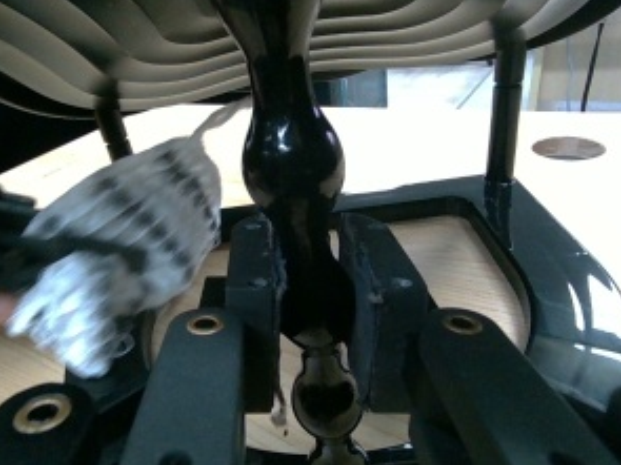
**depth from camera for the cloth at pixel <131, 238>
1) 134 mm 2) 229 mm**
2

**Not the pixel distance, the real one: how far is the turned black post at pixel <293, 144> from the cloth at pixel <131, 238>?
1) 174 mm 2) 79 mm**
1

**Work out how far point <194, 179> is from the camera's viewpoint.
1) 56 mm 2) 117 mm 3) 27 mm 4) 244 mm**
4

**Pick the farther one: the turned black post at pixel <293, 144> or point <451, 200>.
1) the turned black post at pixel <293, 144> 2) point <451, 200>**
2

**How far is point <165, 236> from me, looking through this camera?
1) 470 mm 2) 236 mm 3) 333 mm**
2

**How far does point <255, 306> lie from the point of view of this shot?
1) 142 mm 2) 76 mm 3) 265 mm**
2

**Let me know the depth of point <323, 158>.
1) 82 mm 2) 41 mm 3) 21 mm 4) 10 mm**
1

